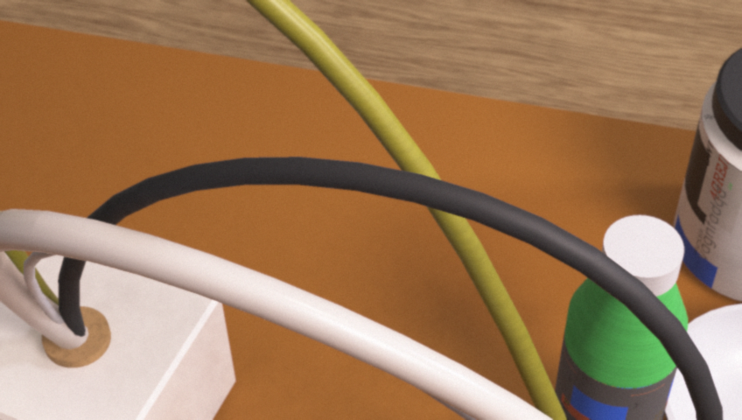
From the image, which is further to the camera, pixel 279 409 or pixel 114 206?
pixel 279 409

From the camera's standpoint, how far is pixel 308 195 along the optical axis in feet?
2.366

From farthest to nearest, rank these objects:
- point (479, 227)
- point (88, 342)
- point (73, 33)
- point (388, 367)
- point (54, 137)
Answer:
point (73, 33)
point (54, 137)
point (479, 227)
point (88, 342)
point (388, 367)

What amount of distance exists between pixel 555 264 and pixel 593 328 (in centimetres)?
16.9

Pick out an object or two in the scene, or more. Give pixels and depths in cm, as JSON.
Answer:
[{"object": "bottle", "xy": [613, 340], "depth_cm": 51.6}]

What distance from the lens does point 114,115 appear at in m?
0.764

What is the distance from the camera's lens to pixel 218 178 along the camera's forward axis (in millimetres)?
415

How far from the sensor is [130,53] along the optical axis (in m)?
0.797

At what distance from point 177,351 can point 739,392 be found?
10.55 inches

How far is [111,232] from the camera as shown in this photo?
0.420m

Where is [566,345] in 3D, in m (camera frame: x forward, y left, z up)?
(0.544, -0.081, -0.056)

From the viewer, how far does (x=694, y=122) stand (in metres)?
1.601

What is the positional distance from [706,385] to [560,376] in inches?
6.09

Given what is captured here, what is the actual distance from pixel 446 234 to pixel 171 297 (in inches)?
7.46

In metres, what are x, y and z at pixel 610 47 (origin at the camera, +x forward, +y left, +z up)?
(1.689, -0.306, 0.208)

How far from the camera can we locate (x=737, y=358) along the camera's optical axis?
639 millimetres

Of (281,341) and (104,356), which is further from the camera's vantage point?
(281,341)

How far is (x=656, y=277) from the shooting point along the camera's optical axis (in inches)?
19.32
